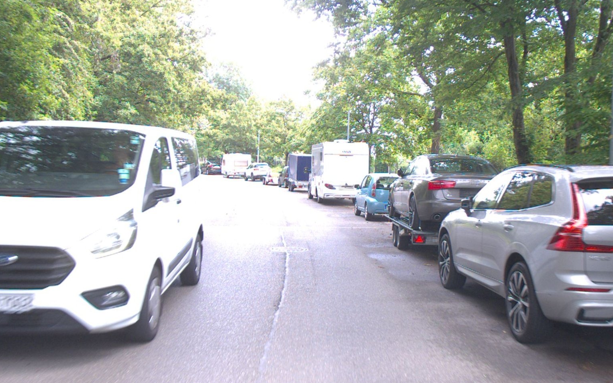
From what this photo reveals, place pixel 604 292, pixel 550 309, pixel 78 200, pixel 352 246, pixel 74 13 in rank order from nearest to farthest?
pixel 604 292, pixel 550 309, pixel 78 200, pixel 352 246, pixel 74 13

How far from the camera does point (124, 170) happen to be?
768 centimetres

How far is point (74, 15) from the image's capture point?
1853 cm

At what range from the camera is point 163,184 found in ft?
21.3

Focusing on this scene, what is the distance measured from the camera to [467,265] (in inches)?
310

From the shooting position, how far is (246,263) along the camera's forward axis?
35.9 feet

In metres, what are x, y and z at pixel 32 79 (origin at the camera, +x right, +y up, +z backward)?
(-5.89, 2.31, -14.27)

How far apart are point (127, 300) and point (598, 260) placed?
4.05m

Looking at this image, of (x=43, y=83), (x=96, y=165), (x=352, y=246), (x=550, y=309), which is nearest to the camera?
(x=550, y=309)

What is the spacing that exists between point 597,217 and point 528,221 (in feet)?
2.87

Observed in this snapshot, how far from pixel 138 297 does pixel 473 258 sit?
4.04 meters

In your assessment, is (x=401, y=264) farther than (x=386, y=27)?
No

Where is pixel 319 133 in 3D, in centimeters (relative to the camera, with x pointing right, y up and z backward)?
(90, 393, -4579)

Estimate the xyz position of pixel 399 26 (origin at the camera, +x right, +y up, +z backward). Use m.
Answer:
(2.69, 4.56, -18.57)

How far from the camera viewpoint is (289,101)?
206ft

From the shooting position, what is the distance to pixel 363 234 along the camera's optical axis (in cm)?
1660

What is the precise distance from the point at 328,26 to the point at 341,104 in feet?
62.9

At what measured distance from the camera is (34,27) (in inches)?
633

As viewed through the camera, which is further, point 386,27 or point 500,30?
point 386,27

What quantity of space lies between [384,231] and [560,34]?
6528mm

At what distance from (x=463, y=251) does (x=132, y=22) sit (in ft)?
65.3

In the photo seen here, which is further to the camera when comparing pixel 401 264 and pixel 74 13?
pixel 74 13

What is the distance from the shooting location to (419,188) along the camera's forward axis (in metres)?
11.5
